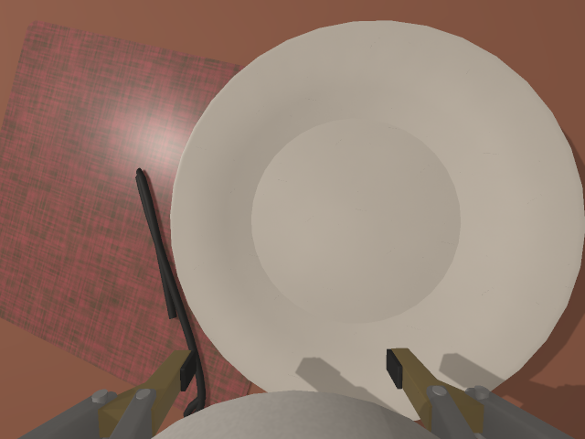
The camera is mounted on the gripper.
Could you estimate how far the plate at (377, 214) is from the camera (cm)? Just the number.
18.3

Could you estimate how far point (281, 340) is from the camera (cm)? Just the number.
18.6

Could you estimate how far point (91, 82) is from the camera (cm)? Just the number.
23.4

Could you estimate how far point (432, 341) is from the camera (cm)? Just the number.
16.8

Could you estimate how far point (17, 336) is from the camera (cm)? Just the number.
24.8

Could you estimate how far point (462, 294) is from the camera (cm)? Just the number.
16.8

